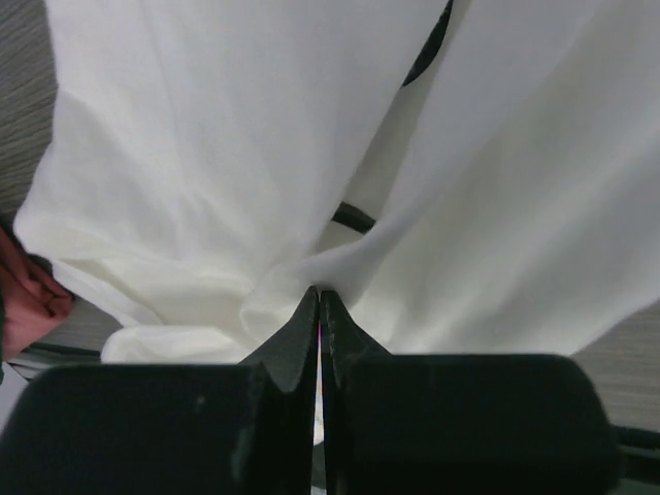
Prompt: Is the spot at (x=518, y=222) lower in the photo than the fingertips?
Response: no

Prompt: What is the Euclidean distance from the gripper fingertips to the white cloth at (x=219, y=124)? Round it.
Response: 3 inches

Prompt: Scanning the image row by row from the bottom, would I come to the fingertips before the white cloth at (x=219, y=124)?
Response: yes

